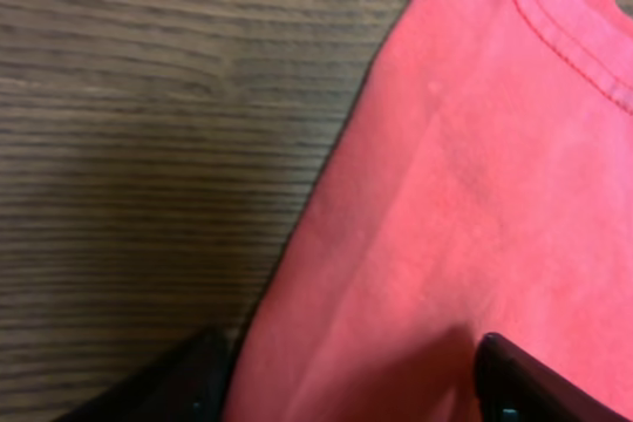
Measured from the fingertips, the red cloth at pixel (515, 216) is 6 cm away.
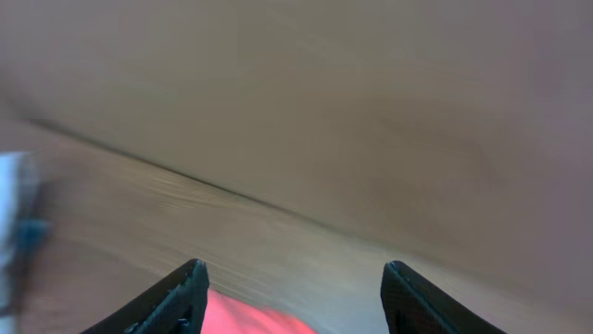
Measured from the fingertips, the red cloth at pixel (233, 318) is 35 cm away.
